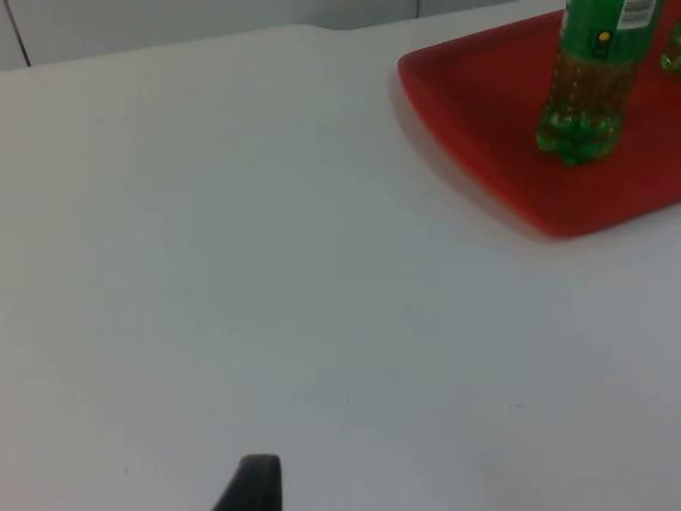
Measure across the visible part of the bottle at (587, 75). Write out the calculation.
Actual span ≈ 5.4 cm
Edges: (555, 68), (631, 86)
Span in pixels = √((631 - 555)² + (86 - 68)²) = 78 px
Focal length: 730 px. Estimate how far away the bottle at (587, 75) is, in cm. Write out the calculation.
Distance from the camera = focal length · actual span / span in pixels = 730 · 5.4 / 78 = 50.5 cm
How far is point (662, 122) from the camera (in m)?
0.61
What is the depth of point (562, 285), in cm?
50.9
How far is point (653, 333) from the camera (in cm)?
48.0
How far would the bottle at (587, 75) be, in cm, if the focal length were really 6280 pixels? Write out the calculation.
Distance from the camera = focal length · actual span / span in pixels = 6280 · 5.4 / 78 = 434.8 cm
